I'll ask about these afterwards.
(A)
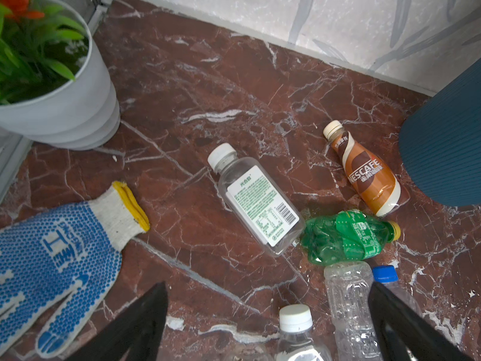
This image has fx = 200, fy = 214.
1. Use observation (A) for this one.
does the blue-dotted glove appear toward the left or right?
left
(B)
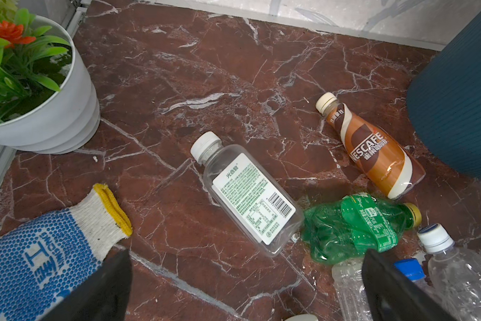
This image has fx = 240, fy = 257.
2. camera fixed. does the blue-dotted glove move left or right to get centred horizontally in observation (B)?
right
